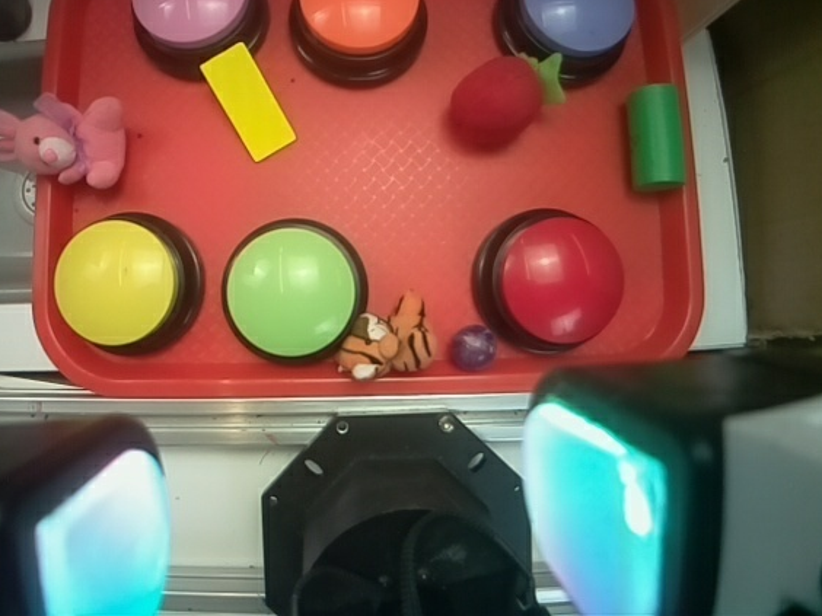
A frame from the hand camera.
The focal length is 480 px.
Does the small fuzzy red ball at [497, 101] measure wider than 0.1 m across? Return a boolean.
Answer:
False
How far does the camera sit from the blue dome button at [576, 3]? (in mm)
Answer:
277 mm
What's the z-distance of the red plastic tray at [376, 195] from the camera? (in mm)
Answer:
307 mm
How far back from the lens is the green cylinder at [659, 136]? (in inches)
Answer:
11.1 in
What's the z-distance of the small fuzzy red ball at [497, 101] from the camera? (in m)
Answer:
0.270 m
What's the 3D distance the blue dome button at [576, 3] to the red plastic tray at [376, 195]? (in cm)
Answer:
16.7 cm
